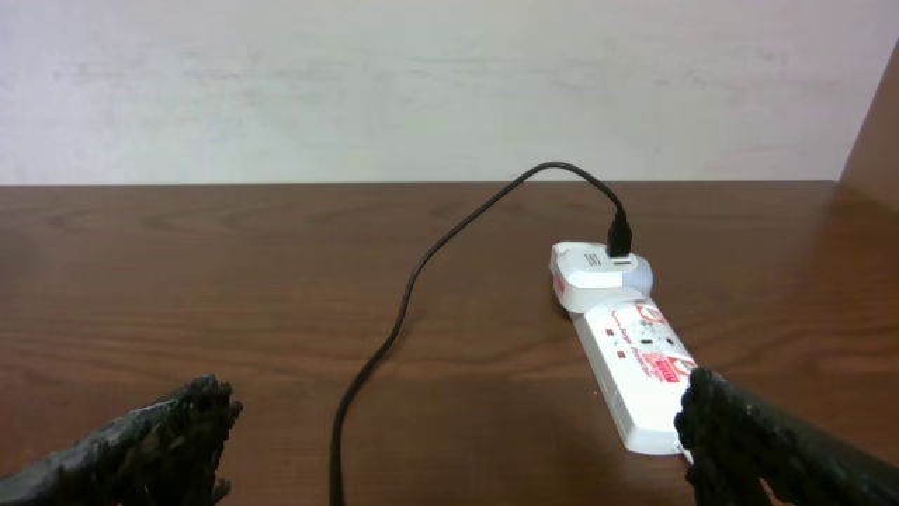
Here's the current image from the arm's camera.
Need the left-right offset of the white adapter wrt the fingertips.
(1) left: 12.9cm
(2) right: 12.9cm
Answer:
(2)
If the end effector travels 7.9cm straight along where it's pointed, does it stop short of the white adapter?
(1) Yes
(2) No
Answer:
(1)
